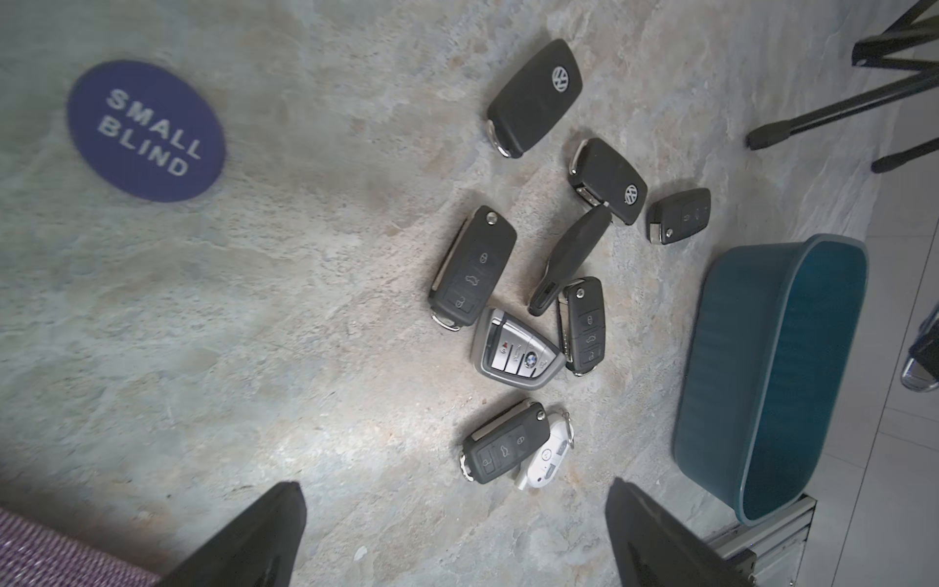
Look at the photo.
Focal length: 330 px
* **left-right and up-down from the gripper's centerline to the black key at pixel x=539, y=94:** 0.046 m to the right, 0.104 m up.
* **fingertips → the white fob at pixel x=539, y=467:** 0.167 m.
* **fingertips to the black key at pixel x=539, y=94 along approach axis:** 0.151 m.
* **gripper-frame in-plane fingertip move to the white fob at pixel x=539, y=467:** 0.060 m to the right, 0.119 m down.
